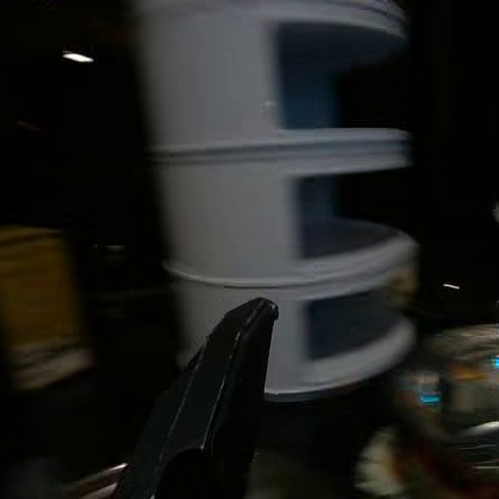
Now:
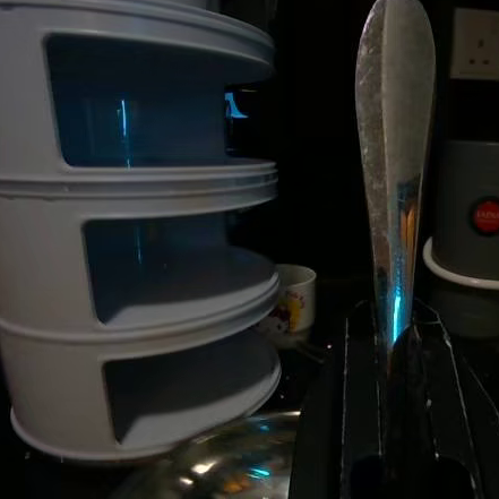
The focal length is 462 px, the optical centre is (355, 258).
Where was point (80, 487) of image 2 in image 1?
[290, 412]
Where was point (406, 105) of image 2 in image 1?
out of view
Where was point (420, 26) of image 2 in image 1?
out of view
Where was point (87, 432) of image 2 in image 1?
[286, 368]
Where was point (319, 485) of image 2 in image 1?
on the gripper
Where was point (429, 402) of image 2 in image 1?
on the gripper
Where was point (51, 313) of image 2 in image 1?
[258, 262]
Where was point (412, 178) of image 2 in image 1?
moved
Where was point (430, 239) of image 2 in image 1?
out of view
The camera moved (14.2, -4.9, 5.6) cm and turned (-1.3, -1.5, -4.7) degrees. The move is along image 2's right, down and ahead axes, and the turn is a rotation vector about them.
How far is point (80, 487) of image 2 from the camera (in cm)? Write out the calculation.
In image 1: (290, 412)
Lens distortion: small
Corrected for the turn = (290, 412) rotated by (1.3, 1.5, 4.7) degrees = (291, 395)
Disparity in x = 291 - 80 = 211 px
Pixels from centre = 291 - 355 = -64 px
Depth = (focal length × move right - pixels from centre × move ahead) / disparity = (462 × 14.2 - (-64) × 5.6) / 211 = (6560.4 - (-358.4)) / 211 = 6918.8 / 211 = 32.8 cm
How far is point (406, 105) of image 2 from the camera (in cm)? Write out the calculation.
In image 1: out of view, so can't triangulate
Estimated depth ≈ 9.6 cm
